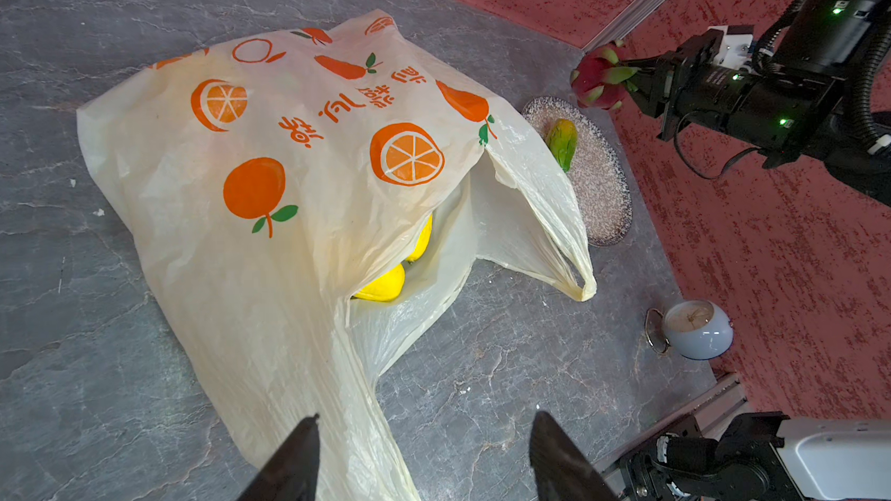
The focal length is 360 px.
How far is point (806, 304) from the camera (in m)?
0.600
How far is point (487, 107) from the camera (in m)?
0.340
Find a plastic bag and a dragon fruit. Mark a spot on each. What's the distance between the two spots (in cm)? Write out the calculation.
Plastic bag: at (276, 156), depth ≈ 24.1 cm
Dragon fruit: at (597, 79), depth ≈ 49.0 cm
Gap in the image plane ≈ 36.8 cm
Depth gap = 49.0 - 24.1 = 24.9 cm
Distance = sqrt(gap in the image plane^2 + depth gap^2) = sqrt(36.8^2 + 24.9^2) = 44.4 cm
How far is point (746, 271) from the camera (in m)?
0.665
